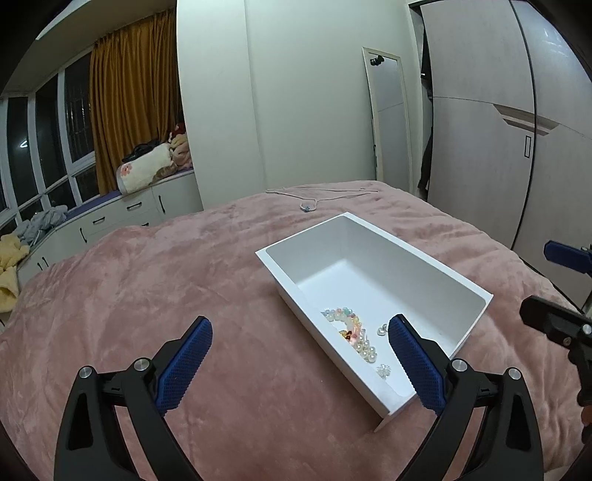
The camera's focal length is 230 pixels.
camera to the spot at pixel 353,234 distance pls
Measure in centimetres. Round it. 39 centimetres
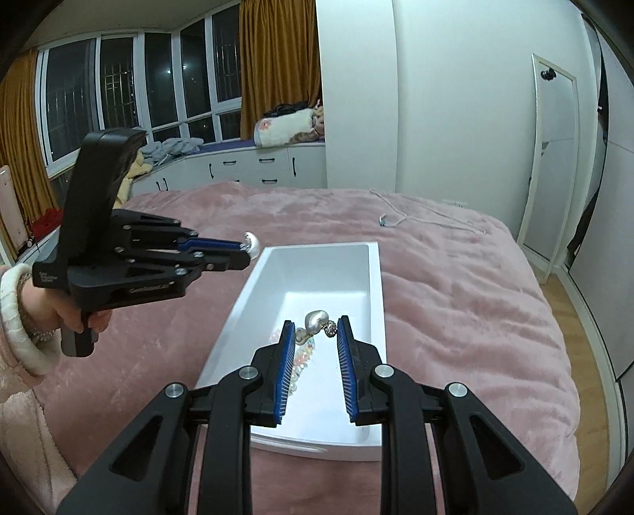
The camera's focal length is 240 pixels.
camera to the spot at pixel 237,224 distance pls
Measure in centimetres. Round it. 64 centimetres
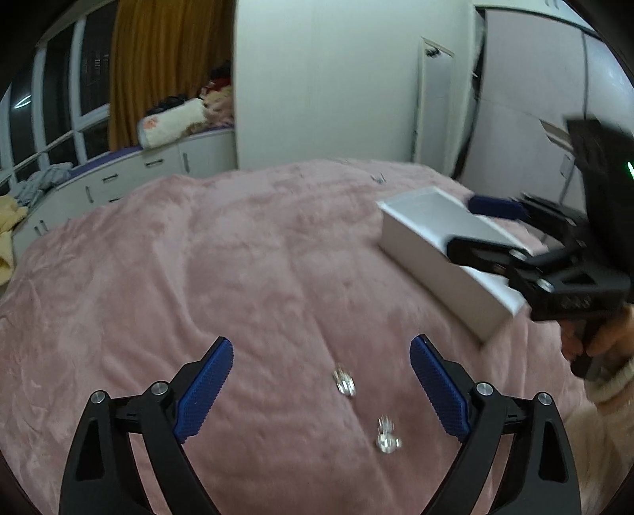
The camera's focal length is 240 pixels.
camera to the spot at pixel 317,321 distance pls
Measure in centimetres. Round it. 32 centimetres
